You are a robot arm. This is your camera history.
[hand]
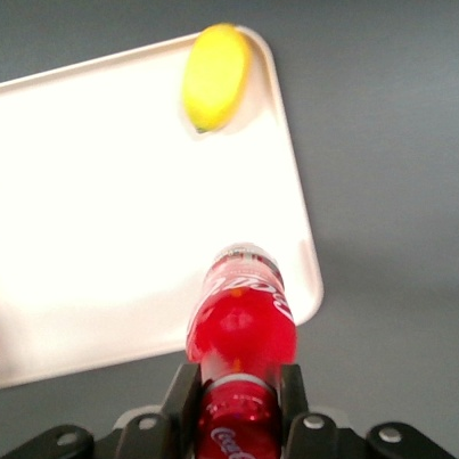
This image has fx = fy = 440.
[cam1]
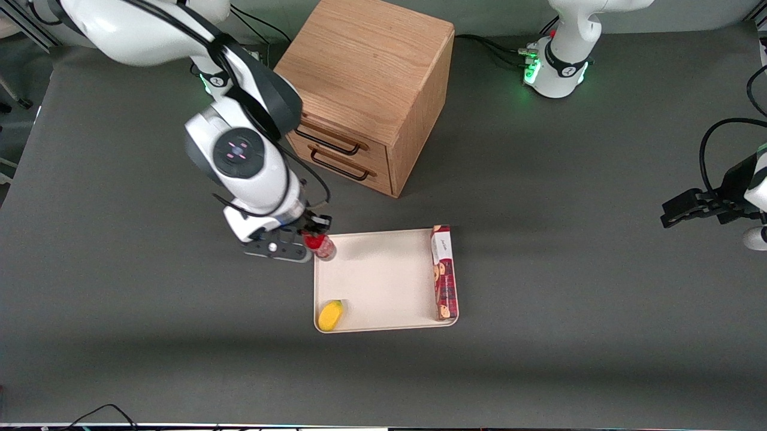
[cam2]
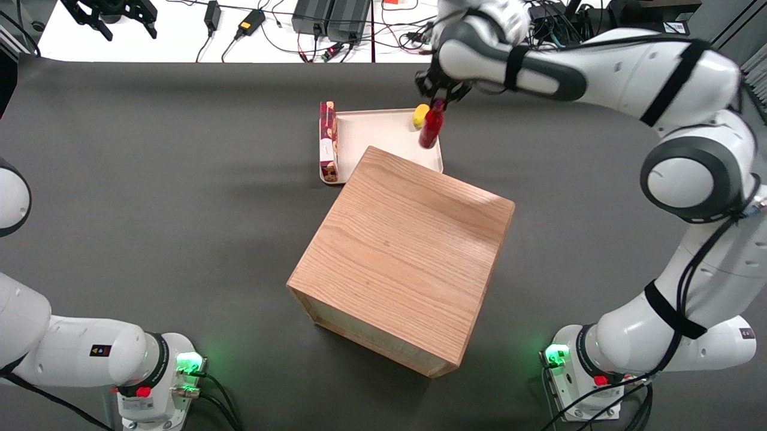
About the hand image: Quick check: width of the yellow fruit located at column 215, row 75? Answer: The yellow fruit located at column 215, row 75 is approximately 4.6 cm in width.
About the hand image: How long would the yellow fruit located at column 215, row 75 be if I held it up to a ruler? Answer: The longest visible dimension of the yellow fruit located at column 215, row 75 is 8.1 cm.
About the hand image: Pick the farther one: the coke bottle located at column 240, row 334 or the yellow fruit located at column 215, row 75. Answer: Out of the coke bottle located at column 240, row 334 and the yellow fruit located at column 215, row 75, the one further from the camera is the yellow fruit.
